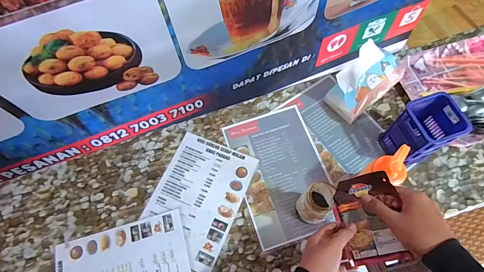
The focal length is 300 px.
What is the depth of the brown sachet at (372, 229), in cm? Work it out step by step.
Endpoints: (363, 174), (377, 263)
True size ≈ 15.3 cm
Size in pixels = √((377 - 363)² + (263 - 174)²) = 90 px
Depth = focal length × true size / size in pixels = 300 × 15.3 / 90 = 51.0 cm
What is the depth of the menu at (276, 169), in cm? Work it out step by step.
Endpoints: (263, 115), (303, 238)
True size ≈ 32.7 cm
Size in pixels = √((303 - 263)² + (238 - 115)²) = 129 px
Depth = focal length × true size / size in pixels = 300 × 32.7 / 129 = 76.0 cm
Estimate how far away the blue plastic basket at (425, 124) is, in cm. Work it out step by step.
Endpoints: (383, 151), (459, 107)
True size ≈ 20.0 cm
Size in pixels = √((459 - 383)² + (151 - 107)²) = 88 px
Depth = focal length × true size / size in pixels = 300 × 20.0 / 88 = 68.2 cm
